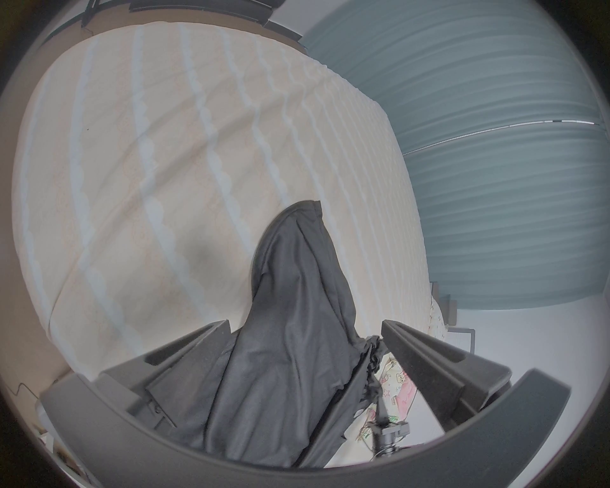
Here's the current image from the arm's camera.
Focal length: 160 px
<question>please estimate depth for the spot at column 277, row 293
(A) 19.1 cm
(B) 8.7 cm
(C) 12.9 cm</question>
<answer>(A)</answer>
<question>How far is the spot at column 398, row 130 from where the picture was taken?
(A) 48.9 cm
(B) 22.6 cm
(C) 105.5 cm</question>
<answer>(C)</answer>
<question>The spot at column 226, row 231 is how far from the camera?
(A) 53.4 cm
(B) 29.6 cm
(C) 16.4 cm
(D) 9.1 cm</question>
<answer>(C)</answer>
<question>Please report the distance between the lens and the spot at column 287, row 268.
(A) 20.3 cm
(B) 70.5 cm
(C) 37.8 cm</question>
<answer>(A)</answer>
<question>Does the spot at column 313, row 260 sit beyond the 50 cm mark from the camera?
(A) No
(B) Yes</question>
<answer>(A)</answer>
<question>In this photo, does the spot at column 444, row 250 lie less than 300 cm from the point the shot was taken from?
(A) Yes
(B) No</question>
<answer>(A)</answer>
